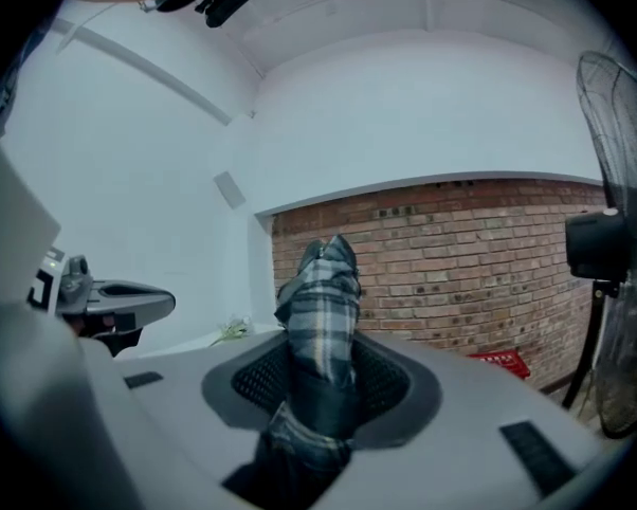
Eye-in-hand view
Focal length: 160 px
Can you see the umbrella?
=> yes
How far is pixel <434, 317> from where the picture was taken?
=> 68.2 cm or so.
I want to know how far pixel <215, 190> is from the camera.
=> Close to 87.4 cm.
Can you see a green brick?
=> no
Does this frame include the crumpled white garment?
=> no
